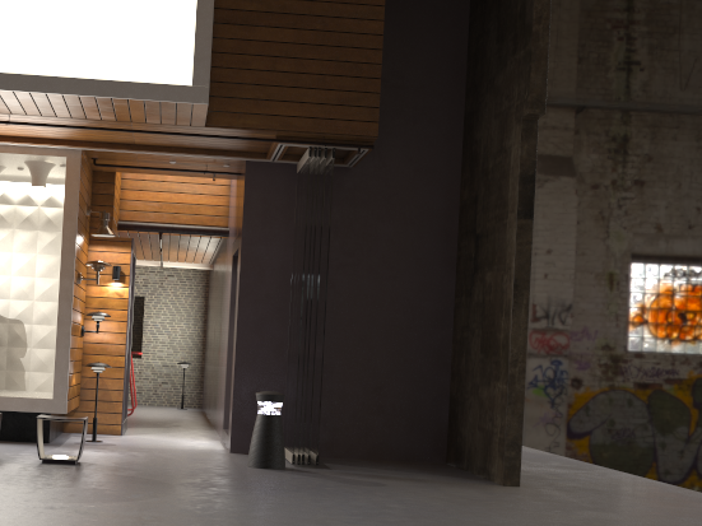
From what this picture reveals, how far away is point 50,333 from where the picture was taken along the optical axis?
12.7 m

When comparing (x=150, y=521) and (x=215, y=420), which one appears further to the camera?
(x=215, y=420)

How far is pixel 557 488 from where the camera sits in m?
9.96

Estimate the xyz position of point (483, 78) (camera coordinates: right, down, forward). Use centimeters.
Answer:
(129, -181, 1148)

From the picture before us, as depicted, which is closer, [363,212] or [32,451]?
[32,451]

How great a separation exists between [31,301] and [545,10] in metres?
6.51

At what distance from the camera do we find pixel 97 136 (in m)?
10.9

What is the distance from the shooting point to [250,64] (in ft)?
34.1

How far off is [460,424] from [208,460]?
2.59 m

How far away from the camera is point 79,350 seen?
12.4 metres

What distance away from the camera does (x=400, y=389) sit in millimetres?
11799

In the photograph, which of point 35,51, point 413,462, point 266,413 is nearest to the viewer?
point 266,413

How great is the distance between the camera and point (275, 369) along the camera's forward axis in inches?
457

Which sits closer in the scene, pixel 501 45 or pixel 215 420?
pixel 501 45

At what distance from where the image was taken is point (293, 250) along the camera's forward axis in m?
11.5

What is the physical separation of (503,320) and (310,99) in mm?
2656

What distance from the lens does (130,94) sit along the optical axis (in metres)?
9.25

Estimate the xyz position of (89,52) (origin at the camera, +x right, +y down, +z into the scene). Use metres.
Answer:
(-2.54, -2.05, 10.94)

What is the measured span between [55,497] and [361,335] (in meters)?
5.07

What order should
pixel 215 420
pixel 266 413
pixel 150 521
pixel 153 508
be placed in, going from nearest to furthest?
pixel 150 521
pixel 153 508
pixel 266 413
pixel 215 420

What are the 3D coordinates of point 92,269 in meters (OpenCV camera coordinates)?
(-3.00, 0.07, 12.93)

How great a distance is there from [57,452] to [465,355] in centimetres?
411

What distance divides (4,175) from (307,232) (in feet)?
13.2
